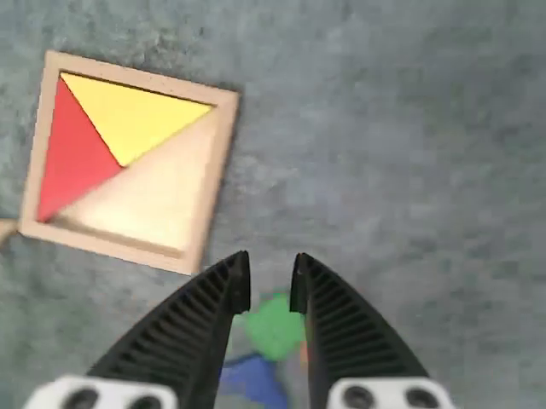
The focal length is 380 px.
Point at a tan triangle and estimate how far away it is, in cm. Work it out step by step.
Location: (147, 204)
Edge pixels: (135, 162), (189, 241)
Size in pixels = √((189 - 135)² + (241 - 162)²) = 96 px
True size ≈ 6.3 cm
Distance = focal length × true size / size in pixels = 380 × 6.3 / 96 = 24.9 cm
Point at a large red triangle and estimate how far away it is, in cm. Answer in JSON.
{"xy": [80, 162], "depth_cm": 25.1}
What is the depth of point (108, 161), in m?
0.251
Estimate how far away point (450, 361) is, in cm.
27.0
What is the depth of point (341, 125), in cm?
24.5
